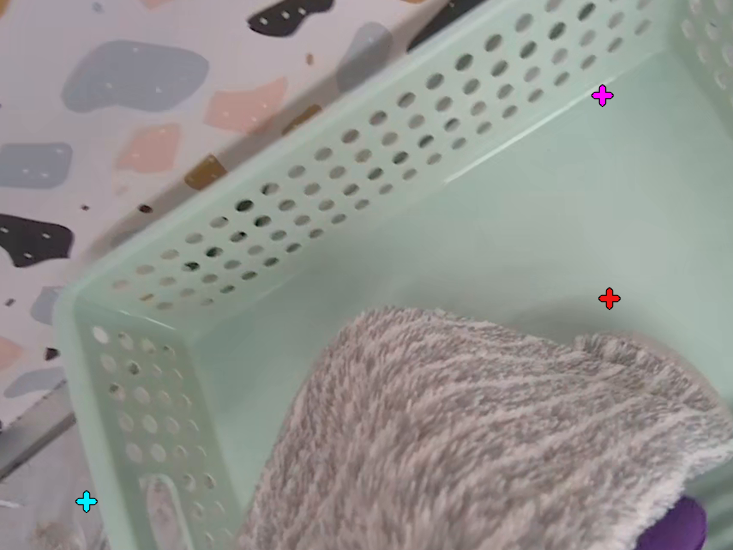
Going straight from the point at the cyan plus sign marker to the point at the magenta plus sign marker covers 36.8cm.
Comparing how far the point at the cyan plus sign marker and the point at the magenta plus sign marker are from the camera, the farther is the point at the cyan plus sign marker.
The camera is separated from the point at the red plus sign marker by 27.2cm.
